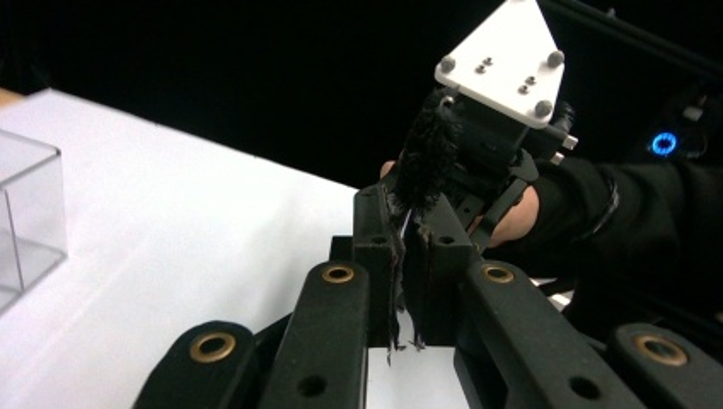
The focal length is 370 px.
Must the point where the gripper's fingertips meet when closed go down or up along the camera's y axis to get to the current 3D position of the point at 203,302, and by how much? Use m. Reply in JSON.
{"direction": "down", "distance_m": 0.066}

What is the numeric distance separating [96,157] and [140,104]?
90.1 centimetres

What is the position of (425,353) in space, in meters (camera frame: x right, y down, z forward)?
(0.054, 0.126, 0.312)

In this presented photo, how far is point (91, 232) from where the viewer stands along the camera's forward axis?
0.961ft

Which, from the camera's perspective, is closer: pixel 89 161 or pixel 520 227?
pixel 520 227

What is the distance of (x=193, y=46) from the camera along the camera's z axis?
1.01 meters

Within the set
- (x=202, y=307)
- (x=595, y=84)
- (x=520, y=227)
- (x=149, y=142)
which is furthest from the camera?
(x=595, y=84)

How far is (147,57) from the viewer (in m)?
1.05

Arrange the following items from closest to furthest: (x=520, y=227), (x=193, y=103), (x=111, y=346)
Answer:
(x=111, y=346)
(x=520, y=227)
(x=193, y=103)

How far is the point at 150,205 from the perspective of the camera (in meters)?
0.34

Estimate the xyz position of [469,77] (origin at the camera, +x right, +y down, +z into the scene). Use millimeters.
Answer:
(51, -60, 175)

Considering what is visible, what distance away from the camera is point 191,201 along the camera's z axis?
1.201 ft

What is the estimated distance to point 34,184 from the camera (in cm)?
21.3

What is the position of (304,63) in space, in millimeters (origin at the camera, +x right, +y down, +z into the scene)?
(-151, -373, 975)

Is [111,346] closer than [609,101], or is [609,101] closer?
[111,346]

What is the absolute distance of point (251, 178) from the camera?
1.438 ft

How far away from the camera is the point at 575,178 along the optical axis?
1.060 feet

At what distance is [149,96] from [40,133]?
838 mm

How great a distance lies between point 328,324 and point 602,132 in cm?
93.7

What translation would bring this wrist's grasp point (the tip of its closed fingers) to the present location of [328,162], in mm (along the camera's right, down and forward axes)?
(-109, -133, 994)

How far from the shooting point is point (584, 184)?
0.32 meters

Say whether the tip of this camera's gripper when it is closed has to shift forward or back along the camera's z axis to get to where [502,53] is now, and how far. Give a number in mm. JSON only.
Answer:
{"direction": "forward", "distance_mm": 66}

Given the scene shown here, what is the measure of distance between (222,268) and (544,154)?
0.838 ft

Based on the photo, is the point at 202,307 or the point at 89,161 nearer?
the point at 202,307

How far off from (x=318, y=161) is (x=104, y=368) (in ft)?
3.04

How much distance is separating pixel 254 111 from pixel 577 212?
3.067 feet

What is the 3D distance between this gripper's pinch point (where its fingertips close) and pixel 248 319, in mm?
206
